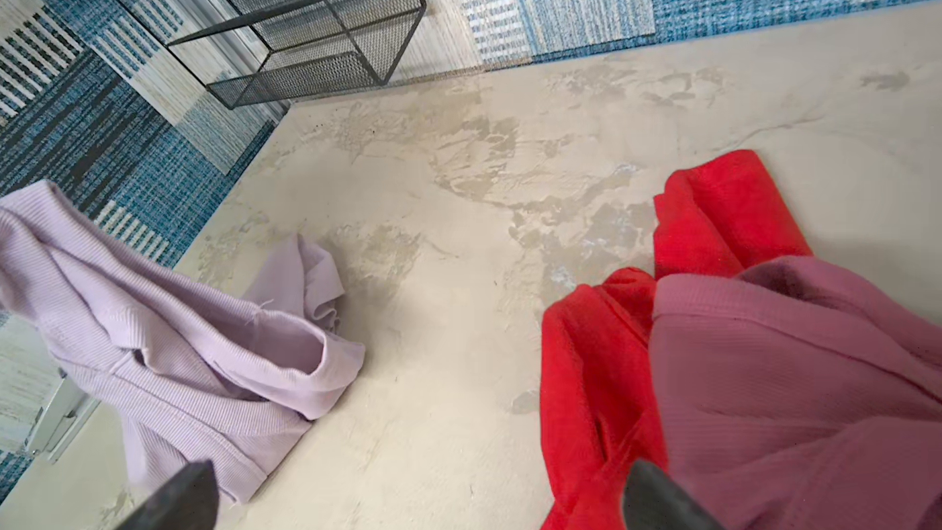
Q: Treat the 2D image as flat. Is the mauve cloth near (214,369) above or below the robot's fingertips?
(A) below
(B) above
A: (B) above
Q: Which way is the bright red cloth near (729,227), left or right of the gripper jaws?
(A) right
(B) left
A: (A) right
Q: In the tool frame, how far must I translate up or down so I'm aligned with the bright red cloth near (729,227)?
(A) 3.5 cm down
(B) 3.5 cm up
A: (A) 3.5 cm down
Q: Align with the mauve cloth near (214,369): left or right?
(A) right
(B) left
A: (B) left
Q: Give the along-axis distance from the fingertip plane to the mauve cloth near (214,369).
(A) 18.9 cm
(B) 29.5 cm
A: (A) 18.9 cm
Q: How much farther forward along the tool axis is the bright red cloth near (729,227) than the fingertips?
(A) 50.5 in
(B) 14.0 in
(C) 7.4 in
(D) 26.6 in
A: (C) 7.4 in
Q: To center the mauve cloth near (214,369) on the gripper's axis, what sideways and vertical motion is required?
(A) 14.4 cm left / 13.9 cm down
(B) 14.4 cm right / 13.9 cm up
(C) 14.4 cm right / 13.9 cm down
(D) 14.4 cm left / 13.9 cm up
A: (A) 14.4 cm left / 13.9 cm down
